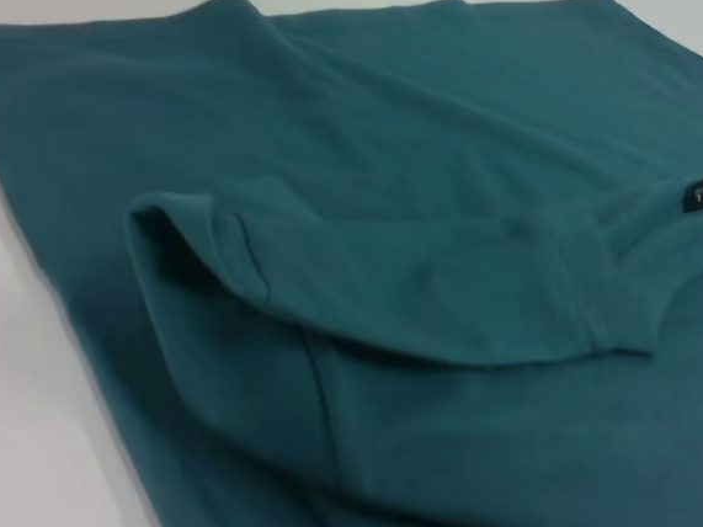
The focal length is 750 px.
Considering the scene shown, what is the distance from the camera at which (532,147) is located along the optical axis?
0.42 metres

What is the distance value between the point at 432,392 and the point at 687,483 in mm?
89

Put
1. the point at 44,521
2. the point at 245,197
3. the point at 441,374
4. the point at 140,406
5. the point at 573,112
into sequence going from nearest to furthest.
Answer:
the point at 44,521 → the point at 140,406 → the point at 441,374 → the point at 245,197 → the point at 573,112

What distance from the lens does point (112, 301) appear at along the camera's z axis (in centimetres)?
27.2

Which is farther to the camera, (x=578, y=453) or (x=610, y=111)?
(x=610, y=111)

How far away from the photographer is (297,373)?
25.2cm

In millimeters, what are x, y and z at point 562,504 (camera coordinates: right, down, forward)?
(65, 75, 235)

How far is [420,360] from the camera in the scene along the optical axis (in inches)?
10.90

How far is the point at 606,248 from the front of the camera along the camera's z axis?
0.35 metres

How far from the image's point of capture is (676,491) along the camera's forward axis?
250mm

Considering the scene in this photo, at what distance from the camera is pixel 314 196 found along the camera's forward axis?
34.8 cm

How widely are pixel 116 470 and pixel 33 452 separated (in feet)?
0.08

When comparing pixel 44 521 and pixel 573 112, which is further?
pixel 573 112

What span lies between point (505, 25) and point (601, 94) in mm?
104

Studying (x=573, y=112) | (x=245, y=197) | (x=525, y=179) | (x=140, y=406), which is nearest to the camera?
(x=140, y=406)

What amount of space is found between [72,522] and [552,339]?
0.614 feet

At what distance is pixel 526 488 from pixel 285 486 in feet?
0.25

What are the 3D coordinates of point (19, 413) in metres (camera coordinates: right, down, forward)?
(-0.102, 0.046, 0.230)

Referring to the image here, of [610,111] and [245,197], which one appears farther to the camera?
[610,111]

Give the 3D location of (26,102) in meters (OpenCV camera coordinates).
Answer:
(-0.156, -0.077, 0.360)

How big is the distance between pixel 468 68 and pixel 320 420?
0.32 m

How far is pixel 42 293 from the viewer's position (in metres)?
0.27

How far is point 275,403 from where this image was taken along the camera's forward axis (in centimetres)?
24.5
